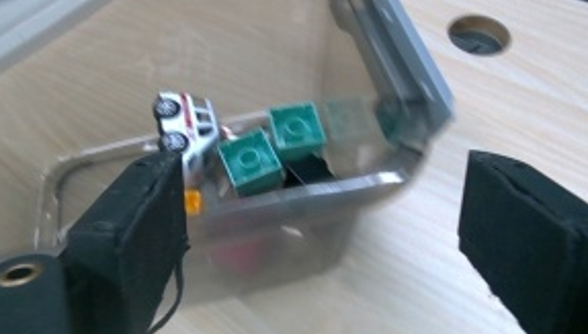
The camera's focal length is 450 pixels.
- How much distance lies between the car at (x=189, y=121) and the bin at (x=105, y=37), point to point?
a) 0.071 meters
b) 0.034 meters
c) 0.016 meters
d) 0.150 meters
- a)
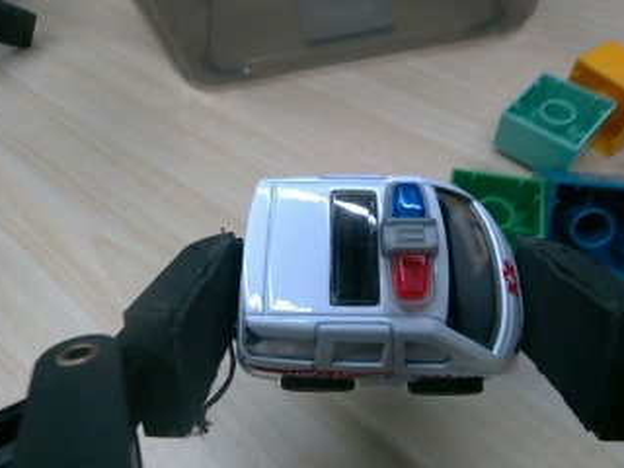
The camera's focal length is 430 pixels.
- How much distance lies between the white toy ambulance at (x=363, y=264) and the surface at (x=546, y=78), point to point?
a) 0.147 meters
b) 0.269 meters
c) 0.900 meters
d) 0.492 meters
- a)
